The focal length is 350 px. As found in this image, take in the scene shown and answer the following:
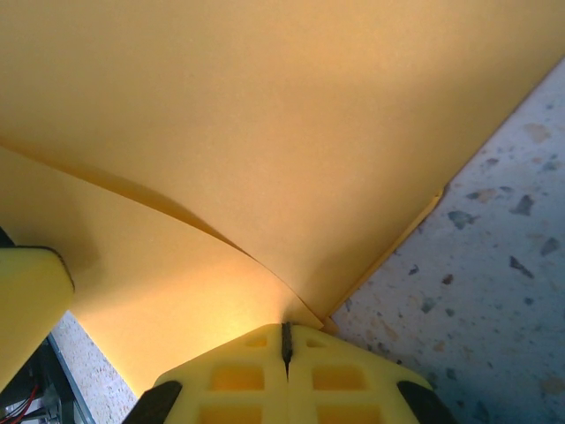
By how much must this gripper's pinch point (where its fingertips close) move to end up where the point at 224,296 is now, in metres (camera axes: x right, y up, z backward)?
(-0.017, 0.013, -0.001)

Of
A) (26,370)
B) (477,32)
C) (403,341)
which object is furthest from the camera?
(26,370)

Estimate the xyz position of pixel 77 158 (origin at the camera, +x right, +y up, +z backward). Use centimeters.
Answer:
(-5.2, 1.4, -8.6)

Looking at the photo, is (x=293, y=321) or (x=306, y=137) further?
(x=293, y=321)

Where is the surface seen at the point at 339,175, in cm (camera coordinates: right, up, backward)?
(1.1, 0.8, -7.1)

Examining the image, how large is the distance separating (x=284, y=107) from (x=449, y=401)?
0.07 m

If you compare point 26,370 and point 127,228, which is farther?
point 26,370

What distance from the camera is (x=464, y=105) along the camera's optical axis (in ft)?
0.19

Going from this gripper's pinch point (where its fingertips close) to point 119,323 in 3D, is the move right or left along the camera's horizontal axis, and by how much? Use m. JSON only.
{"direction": "left", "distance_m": 0.053}

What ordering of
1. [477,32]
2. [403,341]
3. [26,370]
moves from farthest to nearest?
1. [26,370]
2. [403,341]
3. [477,32]

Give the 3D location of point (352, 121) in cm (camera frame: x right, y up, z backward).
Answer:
(1.3, 1.8, -6.6)

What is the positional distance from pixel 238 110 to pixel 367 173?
30 mm

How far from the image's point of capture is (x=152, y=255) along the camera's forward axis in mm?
92

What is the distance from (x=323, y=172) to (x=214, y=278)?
42 mm

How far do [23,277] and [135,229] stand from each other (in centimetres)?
2.6

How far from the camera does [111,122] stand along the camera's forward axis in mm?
82

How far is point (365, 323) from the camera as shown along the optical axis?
0.08 metres

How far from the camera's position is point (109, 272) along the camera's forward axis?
9.8cm

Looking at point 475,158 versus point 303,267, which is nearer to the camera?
point 475,158

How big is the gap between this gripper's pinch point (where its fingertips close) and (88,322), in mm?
65

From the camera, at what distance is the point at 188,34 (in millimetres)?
70

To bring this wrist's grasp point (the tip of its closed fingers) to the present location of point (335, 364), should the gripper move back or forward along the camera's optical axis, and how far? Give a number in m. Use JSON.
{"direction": "back", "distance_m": 0.023}

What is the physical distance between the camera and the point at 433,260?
6.7 cm

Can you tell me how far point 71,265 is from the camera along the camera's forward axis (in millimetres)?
96

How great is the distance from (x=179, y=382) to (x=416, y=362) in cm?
4.8

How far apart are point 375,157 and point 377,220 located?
0.043 feet

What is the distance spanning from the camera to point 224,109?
74 mm
